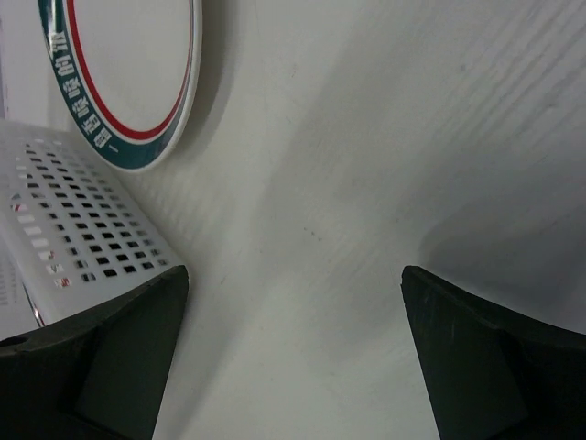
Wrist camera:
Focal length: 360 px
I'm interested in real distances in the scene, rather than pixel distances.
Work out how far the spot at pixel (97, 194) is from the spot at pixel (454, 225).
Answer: 258 millimeters
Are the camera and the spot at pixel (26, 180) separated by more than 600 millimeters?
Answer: no
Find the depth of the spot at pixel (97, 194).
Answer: 277 millimeters
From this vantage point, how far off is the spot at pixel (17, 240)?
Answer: 204 millimeters
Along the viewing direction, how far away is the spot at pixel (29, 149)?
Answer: 272 millimeters
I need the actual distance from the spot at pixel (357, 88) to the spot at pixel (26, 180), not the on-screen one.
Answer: 232 millimeters
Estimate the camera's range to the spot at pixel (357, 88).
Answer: 151 millimeters
